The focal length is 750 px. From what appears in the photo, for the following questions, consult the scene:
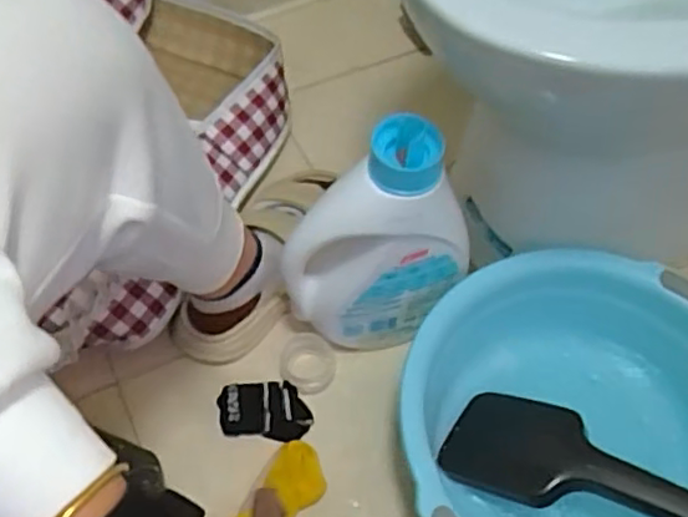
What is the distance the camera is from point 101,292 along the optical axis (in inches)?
27.02

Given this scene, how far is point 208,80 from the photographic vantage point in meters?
0.946

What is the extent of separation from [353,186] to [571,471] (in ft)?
0.965

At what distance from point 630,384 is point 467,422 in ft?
0.515

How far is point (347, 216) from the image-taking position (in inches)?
23.96

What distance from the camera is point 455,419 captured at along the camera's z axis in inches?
26.79

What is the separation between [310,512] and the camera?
26.67 inches

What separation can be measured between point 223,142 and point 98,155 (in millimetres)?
443

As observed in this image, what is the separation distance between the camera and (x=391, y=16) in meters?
0.997

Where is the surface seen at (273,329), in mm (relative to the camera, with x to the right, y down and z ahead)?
(-73, 73, 765)

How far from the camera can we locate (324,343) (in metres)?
0.756

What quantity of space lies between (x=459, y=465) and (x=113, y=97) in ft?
1.427

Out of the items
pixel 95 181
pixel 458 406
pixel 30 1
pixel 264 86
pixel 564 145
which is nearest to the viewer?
pixel 30 1

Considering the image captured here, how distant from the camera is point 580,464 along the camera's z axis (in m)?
0.611

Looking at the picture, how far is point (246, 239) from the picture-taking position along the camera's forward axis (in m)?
0.692

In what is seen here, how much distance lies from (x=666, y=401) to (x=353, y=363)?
0.955 feet

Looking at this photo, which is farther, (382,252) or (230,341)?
(230,341)

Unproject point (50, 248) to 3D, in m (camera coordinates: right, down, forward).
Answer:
(-0.156, -0.005, 0.396)

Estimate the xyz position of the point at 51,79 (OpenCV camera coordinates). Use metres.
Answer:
(-0.145, -0.089, 0.374)

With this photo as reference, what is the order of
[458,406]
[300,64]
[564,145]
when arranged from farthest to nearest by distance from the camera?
[300,64] > [458,406] > [564,145]

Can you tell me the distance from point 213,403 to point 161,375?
0.061m

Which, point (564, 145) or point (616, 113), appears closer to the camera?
point (616, 113)

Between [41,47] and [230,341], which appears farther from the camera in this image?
[230,341]
